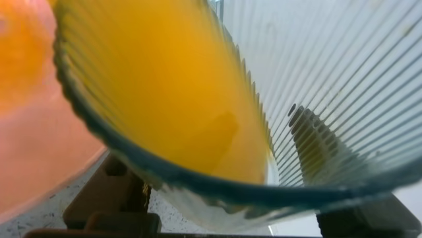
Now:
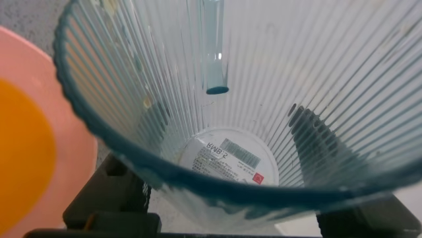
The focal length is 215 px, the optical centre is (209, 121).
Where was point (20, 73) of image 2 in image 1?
out of view
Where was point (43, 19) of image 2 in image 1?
out of view
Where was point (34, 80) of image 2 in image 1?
out of view
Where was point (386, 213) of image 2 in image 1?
on the gripper
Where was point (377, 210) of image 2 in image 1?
on the gripper
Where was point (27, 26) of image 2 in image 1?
out of view
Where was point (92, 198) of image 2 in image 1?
on the gripper
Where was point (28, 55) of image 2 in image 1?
out of view
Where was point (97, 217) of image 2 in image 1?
on the gripper
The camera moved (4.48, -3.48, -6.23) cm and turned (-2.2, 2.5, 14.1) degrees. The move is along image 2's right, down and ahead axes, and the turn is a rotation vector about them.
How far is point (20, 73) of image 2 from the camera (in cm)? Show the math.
Match in image 1: out of view, so can't triangulate
Depth by eye ≈ 15.5 cm
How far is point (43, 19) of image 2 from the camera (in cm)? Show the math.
Match in image 1: out of view, so can't triangulate
Depth by eye ≈ 22.9 cm
